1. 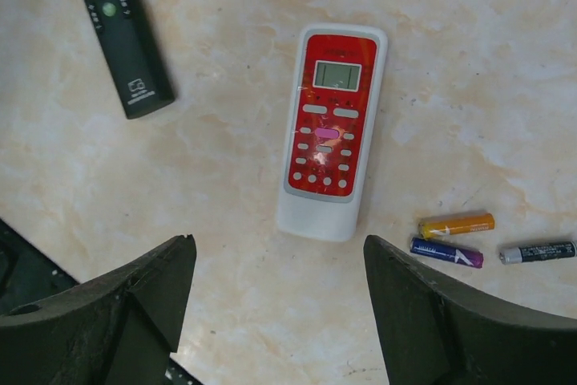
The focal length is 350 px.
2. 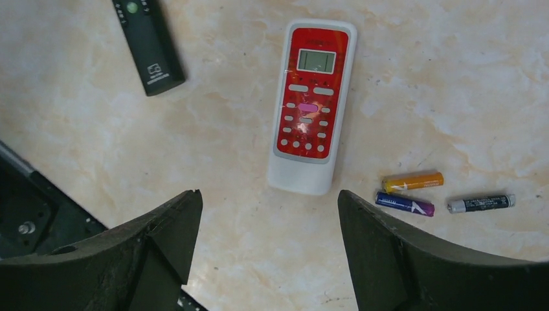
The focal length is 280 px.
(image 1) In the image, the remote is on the left.
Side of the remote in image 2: left.
